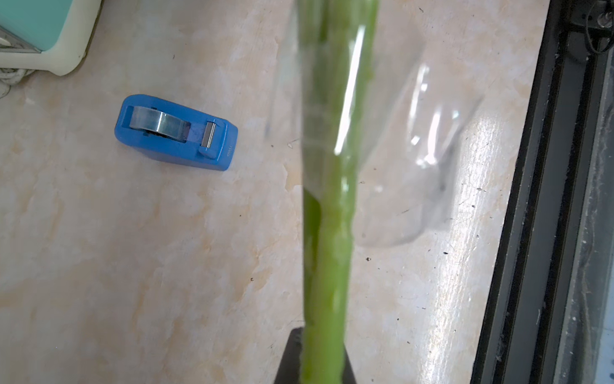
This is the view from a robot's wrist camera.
how about point (214, 345), is it farther than 68 cm from the camera
Answer yes or no. no
Quick one: depth of point (550, 292) in centimeters? Number only. 27.0
Camera distance of point (245, 287) in centimeters? Number only. 30.5
Is point (450, 24) nearer than 22 cm to the camera or not? Answer yes or no. no
Work out which of point (10, 275) and point (535, 295) is closer to the camera. point (535, 295)
